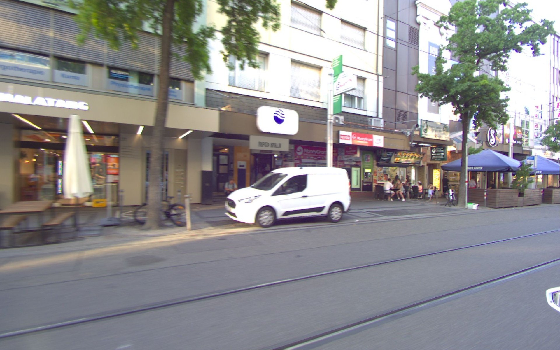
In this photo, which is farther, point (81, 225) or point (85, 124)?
point (85, 124)

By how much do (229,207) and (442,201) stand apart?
13755 mm

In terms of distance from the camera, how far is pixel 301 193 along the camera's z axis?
9.30 m

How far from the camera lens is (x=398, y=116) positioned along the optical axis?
1969 cm

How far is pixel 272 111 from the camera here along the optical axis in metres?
11.8

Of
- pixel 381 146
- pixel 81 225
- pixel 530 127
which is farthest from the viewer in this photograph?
pixel 530 127

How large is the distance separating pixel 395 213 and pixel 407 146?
9.76 meters

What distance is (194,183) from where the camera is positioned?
12.7 meters

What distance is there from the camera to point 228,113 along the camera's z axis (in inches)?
430

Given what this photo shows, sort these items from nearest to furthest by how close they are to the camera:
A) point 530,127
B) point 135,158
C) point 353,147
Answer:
point 135,158 → point 353,147 → point 530,127

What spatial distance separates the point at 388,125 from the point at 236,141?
403 inches

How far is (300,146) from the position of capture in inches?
614

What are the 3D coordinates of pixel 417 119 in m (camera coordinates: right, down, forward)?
(9.62, -3.97, 20.43)

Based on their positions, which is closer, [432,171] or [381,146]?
[381,146]

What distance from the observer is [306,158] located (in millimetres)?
15841

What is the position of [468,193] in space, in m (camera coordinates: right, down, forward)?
(10.86, 0.93, 16.71)

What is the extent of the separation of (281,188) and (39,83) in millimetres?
7476

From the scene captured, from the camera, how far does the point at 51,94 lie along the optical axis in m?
8.21

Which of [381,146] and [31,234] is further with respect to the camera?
[381,146]

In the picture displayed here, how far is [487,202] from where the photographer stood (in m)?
15.6

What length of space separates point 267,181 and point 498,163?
15.5 meters

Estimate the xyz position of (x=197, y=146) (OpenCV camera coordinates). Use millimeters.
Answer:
(-3770, -1309, 12720)

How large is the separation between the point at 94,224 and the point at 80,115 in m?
3.23
